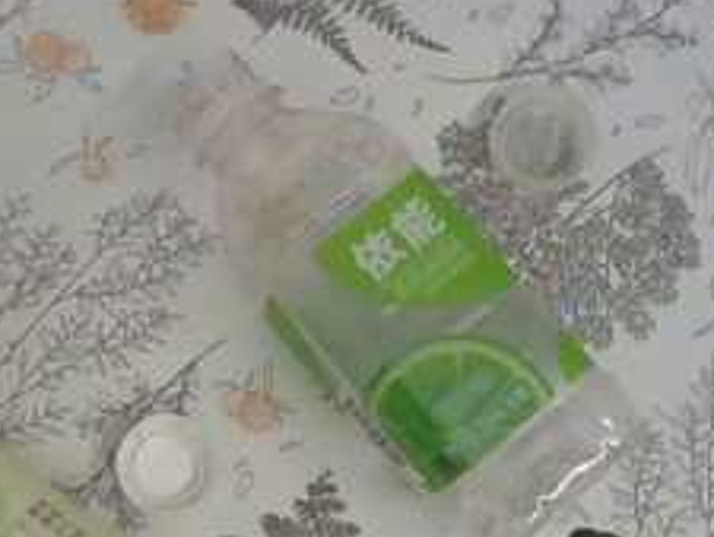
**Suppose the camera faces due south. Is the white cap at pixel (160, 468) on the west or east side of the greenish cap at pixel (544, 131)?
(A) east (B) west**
(A)

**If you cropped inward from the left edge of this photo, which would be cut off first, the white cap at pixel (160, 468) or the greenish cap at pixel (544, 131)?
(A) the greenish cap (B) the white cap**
(B)

